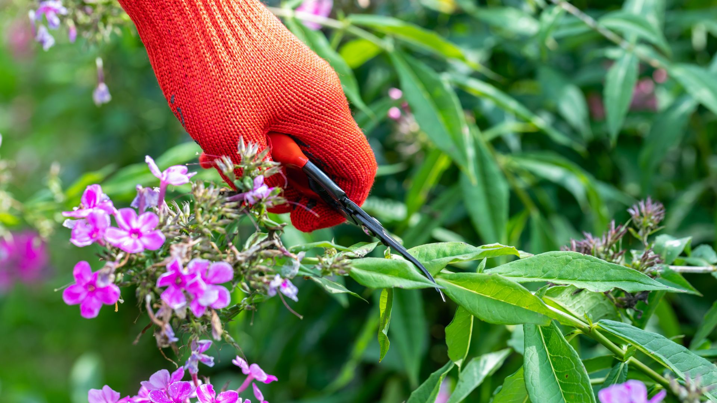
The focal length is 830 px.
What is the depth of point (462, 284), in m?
0.414
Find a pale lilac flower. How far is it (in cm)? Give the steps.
Pixel: (135, 231)
Edge pixels: (107, 228), (163, 234)
Span in the image = sqrt((163 - 107)^2 + (234 - 228)^2) = 56 px
True span: about 2.6 cm
Depth = focal length * true span / span in the image = 830 * 2.6 / 56 = 38.5 cm
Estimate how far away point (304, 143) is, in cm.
47.1
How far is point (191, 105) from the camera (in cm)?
45.5
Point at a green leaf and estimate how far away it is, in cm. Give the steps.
Pixel: (577, 272)
Edge pixels: (487, 269), (674, 290)
Span in the image = sqrt((674 - 487)^2 + (290 - 269)^2) = 188 px
True span: about 9.4 cm
Depth = focal length * true span / span in the image = 830 * 9.4 / 188 = 41.5 cm
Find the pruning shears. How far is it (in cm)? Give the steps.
Pixel: (336, 196)
Edge pixels: (267, 135), (445, 300)
Span in the image = sqrt((445 - 267)^2 + (300 - 135)^2) = 243 px
True span: about 13.2 cm
Depth = focal length * true span / span in the image = 830 * 13.2 / 243 = 45.1 cm
